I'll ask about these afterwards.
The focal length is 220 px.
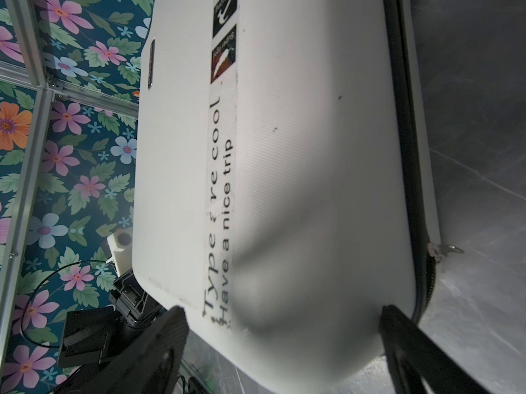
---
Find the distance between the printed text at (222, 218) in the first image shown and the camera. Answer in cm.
Roughly 11.4 centimeters.
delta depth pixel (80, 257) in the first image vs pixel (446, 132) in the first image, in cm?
Roughly 49.5 centimeters.
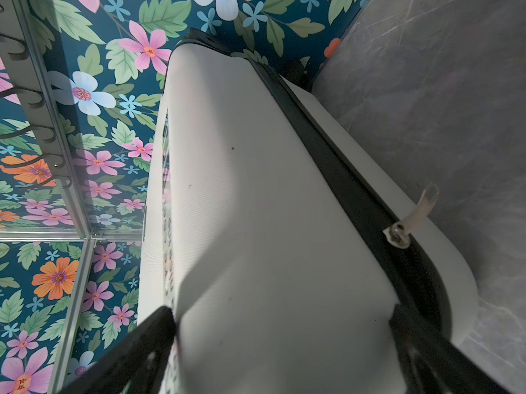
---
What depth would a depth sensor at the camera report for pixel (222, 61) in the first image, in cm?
Roughly 12.2 centimeters.
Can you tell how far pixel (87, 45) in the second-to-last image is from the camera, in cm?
Roughly 54.8 centimeters.
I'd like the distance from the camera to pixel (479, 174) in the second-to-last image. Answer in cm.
Roughly 18.5 centimeters.
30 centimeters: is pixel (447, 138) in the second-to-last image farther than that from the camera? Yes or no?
No.
